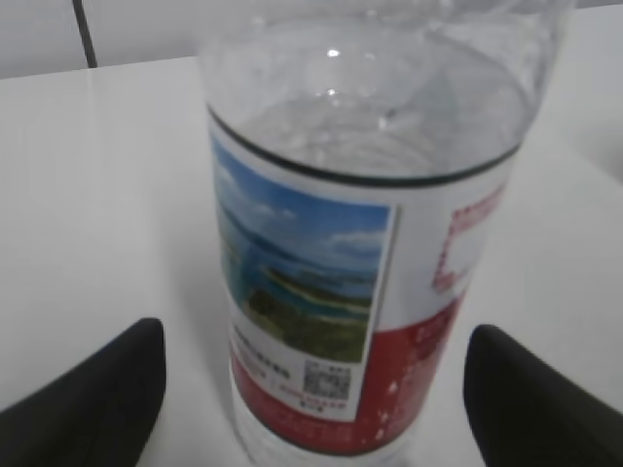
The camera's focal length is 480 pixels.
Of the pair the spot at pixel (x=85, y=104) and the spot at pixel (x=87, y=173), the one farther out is the spot at pixel (x=85, y=104).
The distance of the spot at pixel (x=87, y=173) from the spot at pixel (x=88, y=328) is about 103 mm.
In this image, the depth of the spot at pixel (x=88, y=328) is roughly 181 mm.
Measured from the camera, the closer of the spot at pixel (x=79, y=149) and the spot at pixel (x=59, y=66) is the spot at pixel (x=79, y=149).
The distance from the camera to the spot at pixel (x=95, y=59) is 397 mm.
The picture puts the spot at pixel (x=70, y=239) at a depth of 216 mm.
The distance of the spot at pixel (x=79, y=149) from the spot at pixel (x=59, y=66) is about 174 mm.
